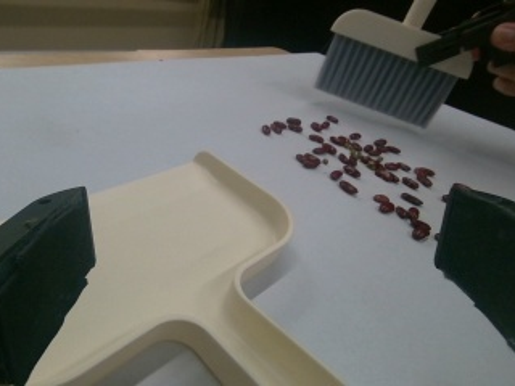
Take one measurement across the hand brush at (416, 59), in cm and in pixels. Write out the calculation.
Real size ≈ 15.8 cm
Edges: (332, 28), (464, 78)
Apparent size = √((464 - 332)² + (78 - 28)²) = 141 px
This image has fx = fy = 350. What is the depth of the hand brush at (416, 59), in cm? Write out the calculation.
Distance from the camera = focal length · real size / apparent size = 350 · 15.8 / 141 = 39.2 cm
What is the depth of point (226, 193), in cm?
24.0
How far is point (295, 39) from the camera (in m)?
1.32
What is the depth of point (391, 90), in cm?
41.4
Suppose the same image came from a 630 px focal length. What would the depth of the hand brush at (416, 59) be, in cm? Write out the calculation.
Distance from the camera = focal length · real size / apparent size = 630 · 15.8 / 141 = 70.6 cm
